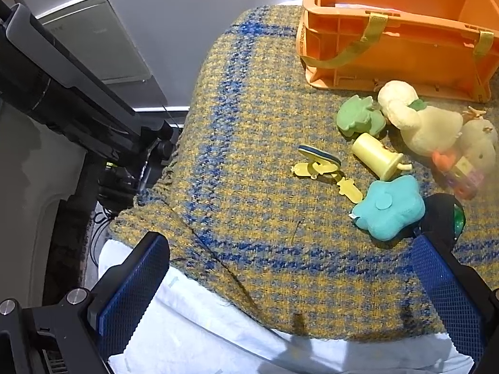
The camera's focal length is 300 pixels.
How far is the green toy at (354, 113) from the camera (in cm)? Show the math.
Physical size ≈ 5.1 cm
Edges: (346, 100), (368, 133)
Size in pixels = √((368 − 346)² + (133 − 100)²) = 40 px
Depth = focal length × physical size ÷ size in pixels = 300 × 5.1 ÷ 40 = 38.2 cm
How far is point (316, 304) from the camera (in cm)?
28.0
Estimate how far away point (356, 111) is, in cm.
35.9
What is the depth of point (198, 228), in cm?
32.3
